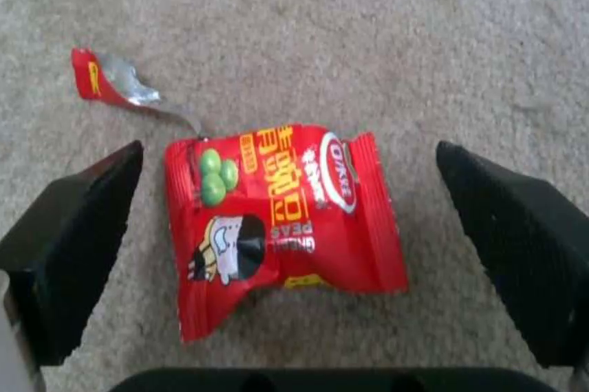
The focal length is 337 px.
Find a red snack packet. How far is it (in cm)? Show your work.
Location: (279, 217)
Edge pixels: (172, 243), (389, 198)
Span in pixels = sqrt((389 - 172)^2 + (243 - 198)^2) = 222 px
Real span: about 7.4 cm
Distance = focal length * real span / span in pixels = 337 * 7.4 / 222 = 11.2 cm
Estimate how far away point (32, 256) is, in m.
0.07
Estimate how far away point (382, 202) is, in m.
0.11
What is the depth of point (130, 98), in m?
0.14
